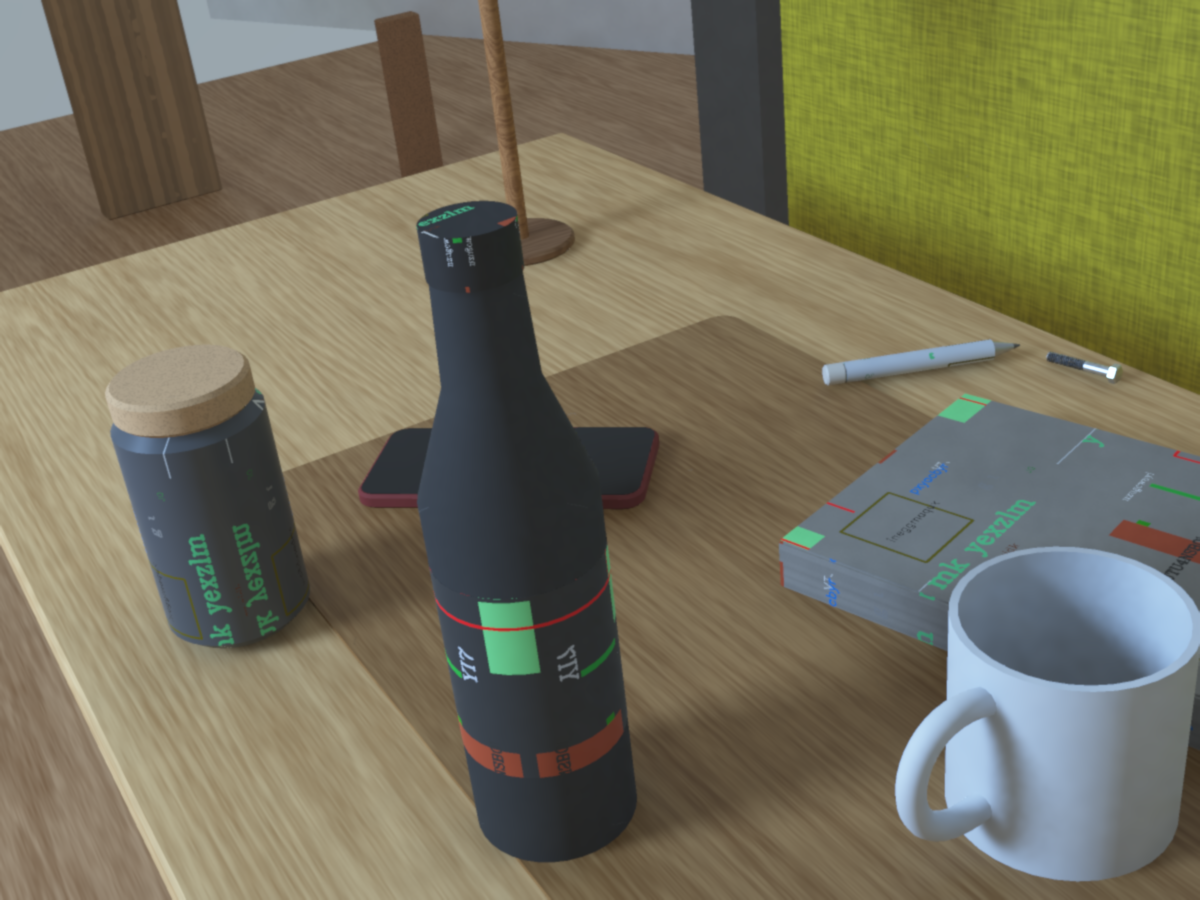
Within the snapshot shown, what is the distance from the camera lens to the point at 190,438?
1.946 ft

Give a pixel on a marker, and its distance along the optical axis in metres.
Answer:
[914, 361], 0.802 metres

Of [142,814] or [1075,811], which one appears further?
[142,814]

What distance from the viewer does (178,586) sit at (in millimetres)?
627

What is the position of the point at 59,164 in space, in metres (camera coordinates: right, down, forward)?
(-1.577, -0.833, 4.228)

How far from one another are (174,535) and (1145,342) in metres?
0.790

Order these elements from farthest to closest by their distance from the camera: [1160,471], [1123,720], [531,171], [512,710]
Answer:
1. [531,171]
2. [1160,471]
3. [512,710]
4. [1123,720]

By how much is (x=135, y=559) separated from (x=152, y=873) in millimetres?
1090

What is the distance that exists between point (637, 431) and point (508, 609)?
0.315m

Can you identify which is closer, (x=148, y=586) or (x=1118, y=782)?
(x=1118, y=782)

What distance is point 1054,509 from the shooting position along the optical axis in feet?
2.080

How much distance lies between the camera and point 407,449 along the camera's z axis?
774 mm

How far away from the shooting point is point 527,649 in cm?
46.8

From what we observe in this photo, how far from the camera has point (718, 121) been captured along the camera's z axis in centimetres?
296.5

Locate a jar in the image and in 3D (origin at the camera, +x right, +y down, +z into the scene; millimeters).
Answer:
(208, 494), at (-163, 19, 603)

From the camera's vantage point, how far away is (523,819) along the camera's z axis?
0.506 meters

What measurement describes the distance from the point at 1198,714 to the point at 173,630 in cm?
42.7

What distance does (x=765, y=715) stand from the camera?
572 millimetres

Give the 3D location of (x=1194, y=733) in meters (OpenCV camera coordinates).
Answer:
(0.217, 0.103, 0.529)
